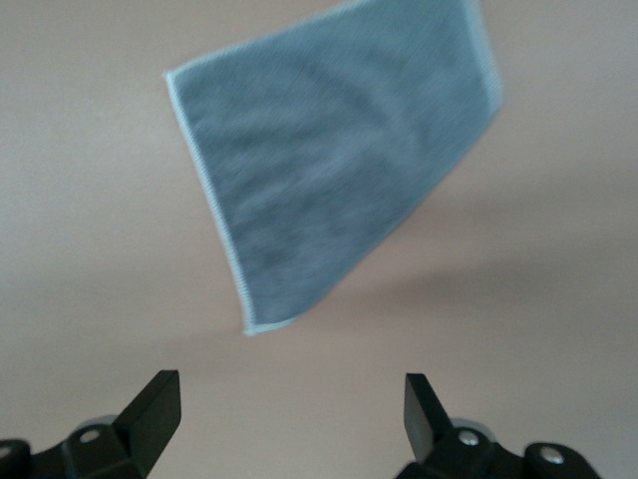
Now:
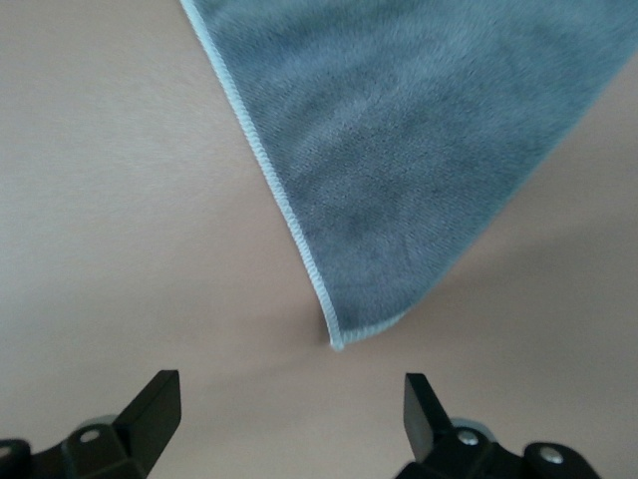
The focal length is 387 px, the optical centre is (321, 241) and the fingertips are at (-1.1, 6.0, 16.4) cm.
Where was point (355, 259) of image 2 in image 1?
[268, 280]
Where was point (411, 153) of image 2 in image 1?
[306, 221]
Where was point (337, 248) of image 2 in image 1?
[257, 272]
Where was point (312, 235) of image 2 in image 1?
[243, 261]
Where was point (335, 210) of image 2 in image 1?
[258, 248]
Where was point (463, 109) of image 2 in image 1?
[338, 200]
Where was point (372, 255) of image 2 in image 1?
[278, 279]
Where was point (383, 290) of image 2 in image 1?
[284, 301]
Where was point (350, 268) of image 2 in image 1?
[264, 286]
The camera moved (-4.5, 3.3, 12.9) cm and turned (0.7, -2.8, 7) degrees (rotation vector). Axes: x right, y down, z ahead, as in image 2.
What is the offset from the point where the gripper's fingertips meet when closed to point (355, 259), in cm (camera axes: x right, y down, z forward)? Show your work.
Same point in image 1: (268, 280)
Lens distortion: small
Corrected for the turn = (268, 280) rotated by (-0.7, 2.8, -7) degrees = (292, 290)
Parallax in x = 292 - 355 = -63 px
Pixels from centre = 292 - 321 = -29 px
Depth = (focal length * move right - pixels from centre * move ahead) / parallax = (387 * (-4.5) - (-29) * 12.9) / (-63) = (-1741.5 - (-374.1)) / (-63) = -1367.4 / (-63) = 21.7 cm
Right of the camera = (x - centre x) * depth / focal length = (355 - 321) * 21.7 / 387 = 1.9 cm
Down from the camera = (y - centre y) * depth / focal length = (259 - 241) * 21.7 / 387 = 1.0 cm
From the fingertips = (right, down, depth) - fingertips = (1.9, 1.0, 21.7) - (-1.1, 6.0, 16.4) = (3.0, -5.0, 5.3) cm
Between the fingers? no
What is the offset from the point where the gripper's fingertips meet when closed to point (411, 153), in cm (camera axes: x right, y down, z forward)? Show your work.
Same point in image 1: (306, 221)
Lens distortion: small
Corrected for the turn = (306, 221) rotated by (-0.7, 2.8, -7) degrees = (323, 227)
Parallax in x = 323 - 411 = -88 px
Pixels from centre = 323 - 321 = 2 px
Depth = (focal length * move right - pixels from centre * move ahead) / parallax = (387 * (-4.5) - 2 * 12.9) / (-88) = (-1741.5 - 25.8) / (-88) = -1767.3 / (-88) = 20.1 cm
Right of the camera = (x - centre x) * depth / focal length = (411 - 321) * 20.1 / 387 = 4.7 cm
Down from the camera = (y - centre y) * depth / focal length = (153 - 241) * 20.1 / 387 = -4.6 cm
From the fingertips = (right, down, depth) - fingertips = (4.7, -4.6, 20.1) - (-1.1, 6.0, 16.4) = (5.8, -10.6, 3.7) cm
Between the fingers? no
